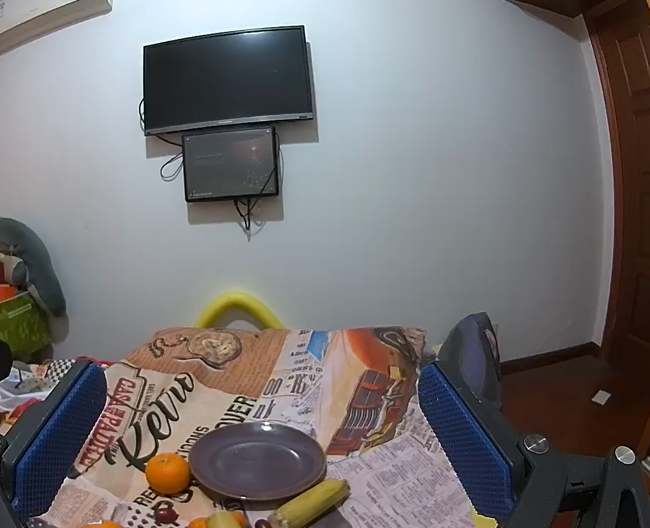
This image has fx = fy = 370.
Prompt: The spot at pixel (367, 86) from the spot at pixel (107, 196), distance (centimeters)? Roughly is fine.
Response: 128 centimeters

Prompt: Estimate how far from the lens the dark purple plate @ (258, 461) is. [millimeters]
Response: 480 millimeters

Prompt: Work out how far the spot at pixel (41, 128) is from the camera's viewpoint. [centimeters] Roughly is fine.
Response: 136 centimeters

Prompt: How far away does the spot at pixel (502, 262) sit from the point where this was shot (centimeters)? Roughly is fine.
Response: 171 centimeters

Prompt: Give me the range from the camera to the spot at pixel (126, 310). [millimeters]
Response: 1555 millimeters

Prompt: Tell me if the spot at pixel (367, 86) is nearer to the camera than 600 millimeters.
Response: nope

